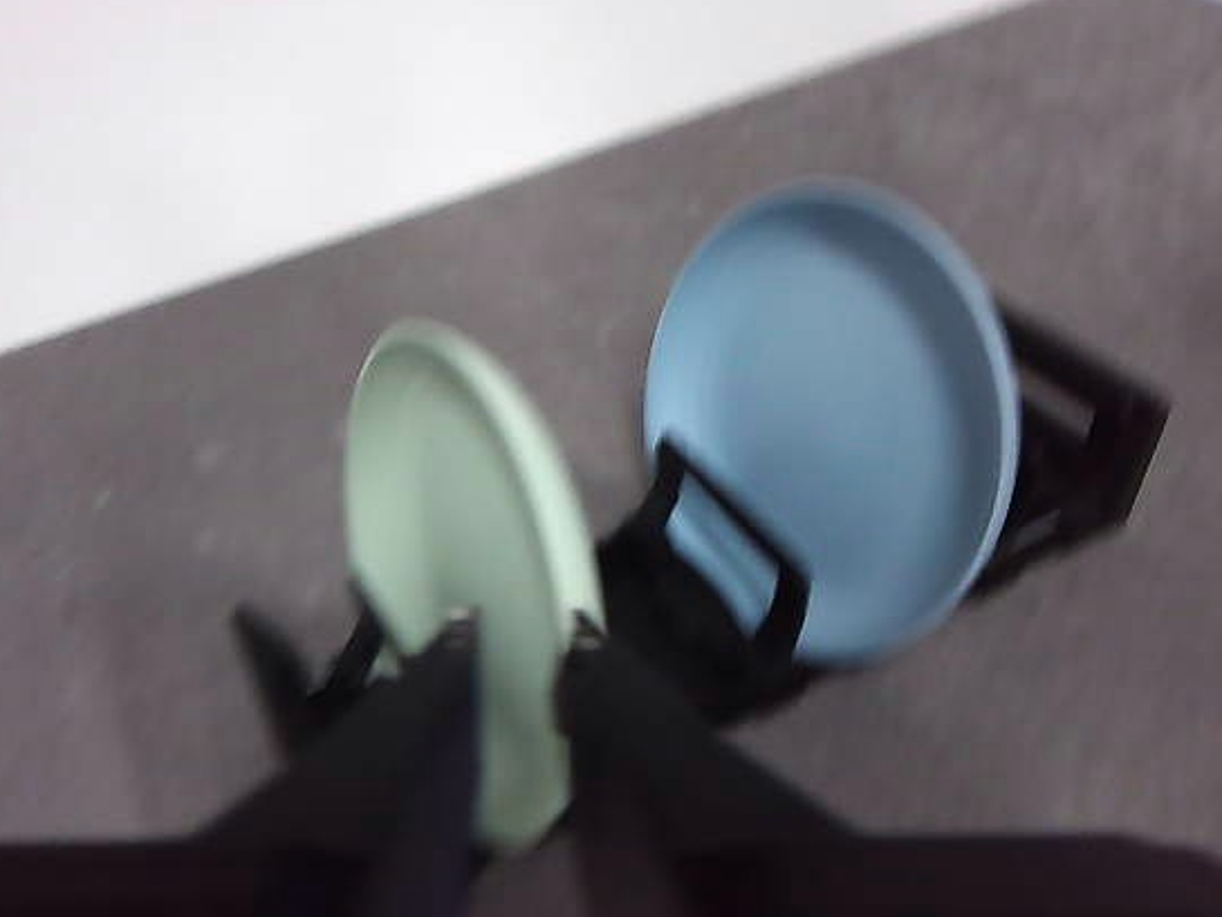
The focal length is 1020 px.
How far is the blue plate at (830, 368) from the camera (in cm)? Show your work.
Real span ~ 19.6 cm
Edges: (718, 227), (970, 579)
Span in pixels = sqrt((970 - 718)**2 + (579 - 227)**2) = 433 px
Distance from the camera = focal length * real span / span in pixels = 1020 * 19.6 / 433 = 46.2 cm
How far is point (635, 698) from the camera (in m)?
0.103
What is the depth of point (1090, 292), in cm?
63.6
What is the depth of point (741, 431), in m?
0.495
